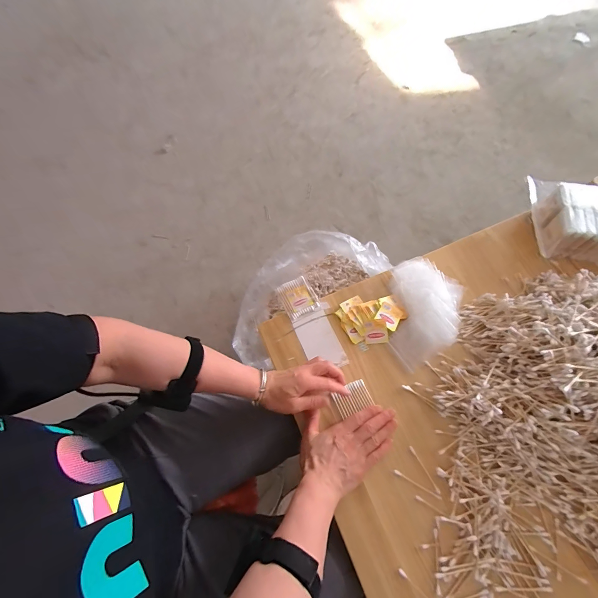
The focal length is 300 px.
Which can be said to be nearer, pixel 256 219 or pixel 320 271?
pixel 320 271

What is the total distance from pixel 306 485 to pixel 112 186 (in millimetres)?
1552

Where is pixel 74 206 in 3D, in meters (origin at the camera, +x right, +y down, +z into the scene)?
(-1.110, -0.459, 1.480)

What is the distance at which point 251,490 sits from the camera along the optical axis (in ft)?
1.61

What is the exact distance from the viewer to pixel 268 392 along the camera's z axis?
0.43 meters

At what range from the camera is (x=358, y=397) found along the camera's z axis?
473mm

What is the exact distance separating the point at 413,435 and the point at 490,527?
136 mm

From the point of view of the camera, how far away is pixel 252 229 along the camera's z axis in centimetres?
118.3

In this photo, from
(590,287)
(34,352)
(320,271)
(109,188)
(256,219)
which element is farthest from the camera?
(109,188)

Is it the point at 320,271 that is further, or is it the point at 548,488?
the point at 320,271

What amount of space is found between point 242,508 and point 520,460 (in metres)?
0.41

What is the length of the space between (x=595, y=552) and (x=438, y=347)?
30.5 centimetres

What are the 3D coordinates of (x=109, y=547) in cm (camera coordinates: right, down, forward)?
(-13.6, 17.8, 21.5)

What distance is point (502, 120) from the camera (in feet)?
4.65

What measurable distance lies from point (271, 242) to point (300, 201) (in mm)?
260

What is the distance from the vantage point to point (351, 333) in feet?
1.69

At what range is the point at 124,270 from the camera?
1.20 meters

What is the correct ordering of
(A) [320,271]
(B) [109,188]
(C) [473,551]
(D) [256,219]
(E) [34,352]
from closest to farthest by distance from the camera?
1. (E) [34,352]
2. (C) [473,551]
3. (A) [320,271]
4. (D) [256,219]
5. (B) [109,188]

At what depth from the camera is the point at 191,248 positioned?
3.915ft

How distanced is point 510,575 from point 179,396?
0.48 metres

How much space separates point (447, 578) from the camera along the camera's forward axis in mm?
375

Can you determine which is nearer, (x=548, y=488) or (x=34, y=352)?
(x=34, y=352)

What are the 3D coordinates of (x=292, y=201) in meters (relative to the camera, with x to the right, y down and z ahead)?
(-0.029, -0.414, 1.274)
